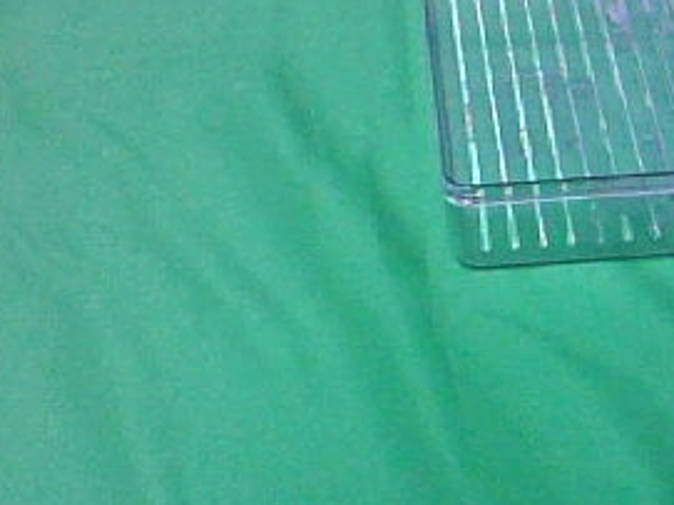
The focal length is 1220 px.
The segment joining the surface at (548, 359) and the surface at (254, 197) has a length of 0.14 m.
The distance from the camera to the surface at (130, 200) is 0.49 m.
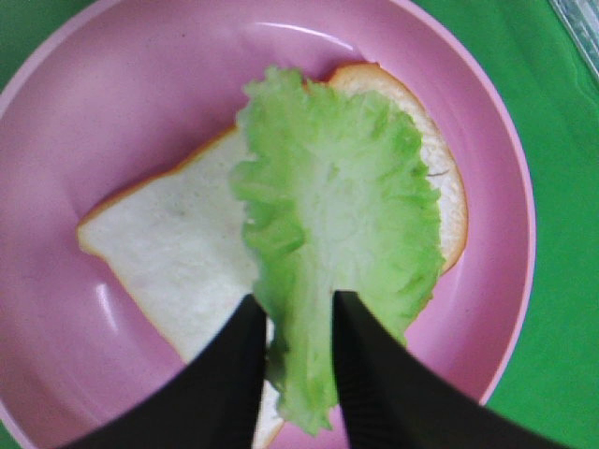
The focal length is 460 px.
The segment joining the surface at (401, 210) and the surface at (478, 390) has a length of 0.09 m.
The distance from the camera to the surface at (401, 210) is 0.16 m.
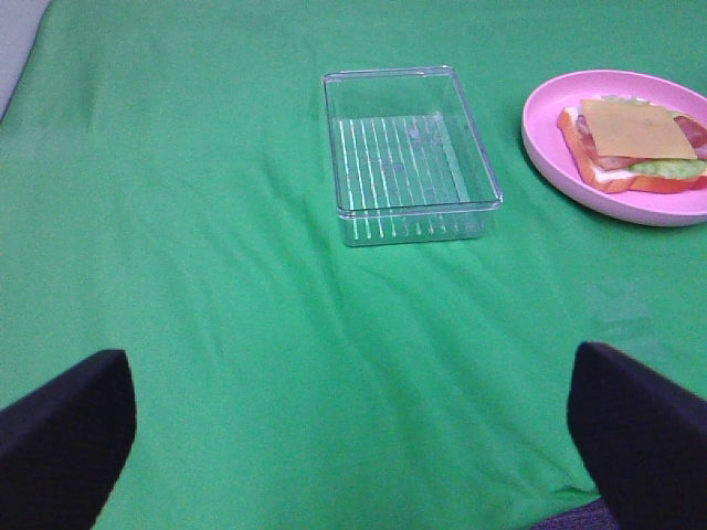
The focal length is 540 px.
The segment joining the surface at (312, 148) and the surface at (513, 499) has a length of 0.35 m.
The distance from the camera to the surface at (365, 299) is 0.42 m.
